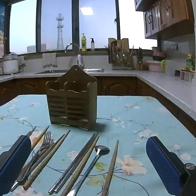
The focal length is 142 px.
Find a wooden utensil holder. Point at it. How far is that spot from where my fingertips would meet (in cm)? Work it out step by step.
Where the fingertips would meet: at (88, 135), depth ≈ 12.9 cm
Wooden utensil holder: at (72, 102), depth ≈ 40.6 cm
Ahead = object depth - fingertip depth = 40.6 - 12.9 = 27.7 cm
Right of the fingertips ≈ -4.6 cm
Down from the fingertips ≈ -1.7 cm
Distance = √(ahead² + right² + down²) = √(27.7² + (-4.6)² + (-1.7)²) = 28.1 cm
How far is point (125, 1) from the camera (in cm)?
181.1
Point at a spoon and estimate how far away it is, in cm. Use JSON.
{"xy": [86, 175], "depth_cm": 23.5}
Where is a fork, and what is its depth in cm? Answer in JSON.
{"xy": [35, 158], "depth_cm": 27.4}
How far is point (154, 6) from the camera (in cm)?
126.8
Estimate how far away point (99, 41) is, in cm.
203.7
